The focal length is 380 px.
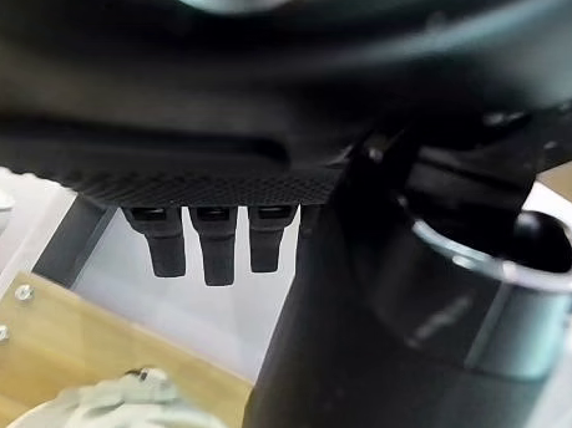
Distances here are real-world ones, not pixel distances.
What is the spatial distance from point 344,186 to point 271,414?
0.045 meters

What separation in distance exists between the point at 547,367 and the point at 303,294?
3.9 centimetres

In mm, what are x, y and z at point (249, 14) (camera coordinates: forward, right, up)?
(45, -4, 22)

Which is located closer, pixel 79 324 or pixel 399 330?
pixel 399 330

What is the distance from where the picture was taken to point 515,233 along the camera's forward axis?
0.064 meters

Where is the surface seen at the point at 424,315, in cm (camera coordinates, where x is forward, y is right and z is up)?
(5.4, 1.9, -1.4)

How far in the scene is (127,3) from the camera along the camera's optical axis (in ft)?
0.141

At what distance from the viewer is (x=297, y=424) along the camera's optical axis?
0.065 m

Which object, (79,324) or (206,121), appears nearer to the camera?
(206,121)

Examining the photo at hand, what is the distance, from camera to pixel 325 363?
6.2cm

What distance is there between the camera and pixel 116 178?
6.8cm

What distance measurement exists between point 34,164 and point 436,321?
0.218 ft

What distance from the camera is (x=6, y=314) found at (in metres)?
0.293

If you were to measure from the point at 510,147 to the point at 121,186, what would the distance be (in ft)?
0.219

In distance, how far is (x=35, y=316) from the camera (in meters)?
0.290

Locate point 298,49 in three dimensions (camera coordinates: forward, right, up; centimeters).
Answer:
(4.7, 0.1, 1.9)

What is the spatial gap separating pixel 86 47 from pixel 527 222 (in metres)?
0.070

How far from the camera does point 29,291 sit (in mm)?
294

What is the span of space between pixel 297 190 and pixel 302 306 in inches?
0.99

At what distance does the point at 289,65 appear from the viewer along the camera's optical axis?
4.8 centimetres
